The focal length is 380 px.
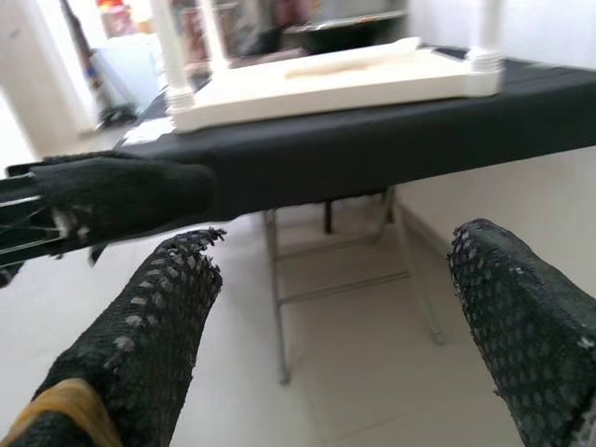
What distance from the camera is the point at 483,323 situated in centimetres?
8.2

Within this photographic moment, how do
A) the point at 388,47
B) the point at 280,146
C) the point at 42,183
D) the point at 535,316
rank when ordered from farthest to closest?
the point at 388,47 > the point at 280,146 > the point at 42,183 > the point at 535,316

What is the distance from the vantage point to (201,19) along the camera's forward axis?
2.714 ft

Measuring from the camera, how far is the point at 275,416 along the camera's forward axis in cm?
84.6

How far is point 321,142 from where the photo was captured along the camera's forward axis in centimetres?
53.4

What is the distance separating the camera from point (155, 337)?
66mm

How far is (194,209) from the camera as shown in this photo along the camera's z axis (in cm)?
14.6

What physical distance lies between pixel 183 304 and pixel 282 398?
35.41 inches

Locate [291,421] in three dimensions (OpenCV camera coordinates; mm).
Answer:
(-15, 450, 834)

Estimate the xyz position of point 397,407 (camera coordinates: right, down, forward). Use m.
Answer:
(0.218, 0.417, 0.829)

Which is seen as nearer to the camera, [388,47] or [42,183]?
[42,183]

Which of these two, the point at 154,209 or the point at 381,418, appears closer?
the point at 154,209

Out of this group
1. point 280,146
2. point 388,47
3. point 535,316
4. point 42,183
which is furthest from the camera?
point 388,47

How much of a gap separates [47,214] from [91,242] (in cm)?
1.6

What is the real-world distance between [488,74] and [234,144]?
392 millimetres

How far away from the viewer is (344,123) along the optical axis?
54.2cm

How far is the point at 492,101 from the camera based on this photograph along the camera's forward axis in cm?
55.4

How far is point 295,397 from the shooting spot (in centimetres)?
87.9

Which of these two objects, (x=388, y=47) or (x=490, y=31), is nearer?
(x=490, y=31)

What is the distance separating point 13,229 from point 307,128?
1.490ft

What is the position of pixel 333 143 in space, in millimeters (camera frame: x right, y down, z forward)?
(50, -107, 538)

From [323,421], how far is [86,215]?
0.841m
